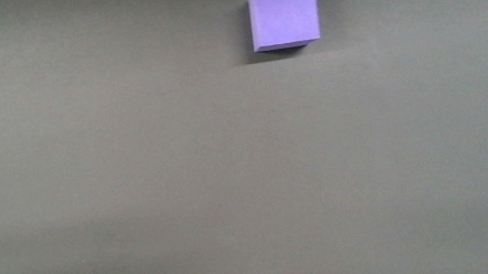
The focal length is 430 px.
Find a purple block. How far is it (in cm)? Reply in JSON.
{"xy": [284, 14], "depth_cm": 43.2}
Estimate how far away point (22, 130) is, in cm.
52.2
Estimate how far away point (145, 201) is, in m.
0.521
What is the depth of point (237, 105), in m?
0.500
